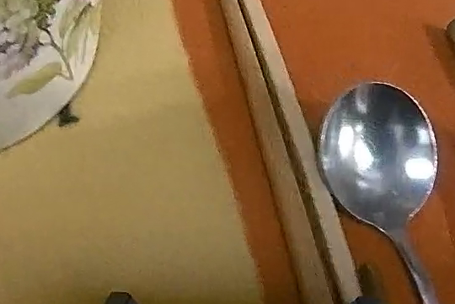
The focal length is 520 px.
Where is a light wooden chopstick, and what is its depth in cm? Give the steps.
Position in the image: (324, 268)
Opposite edges: (296, 269), (348, 254)
Size in pixels = √((348 - 296)² + (269 - 254)²) = 54 px
Physical size ≈ 1.5 cm
Depth = focal length · physical size / size in pixels = 520 · 1.5 / 54 = 14.4 cm
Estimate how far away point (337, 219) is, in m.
0.140
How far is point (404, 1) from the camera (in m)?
0.196
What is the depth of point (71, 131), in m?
0.148
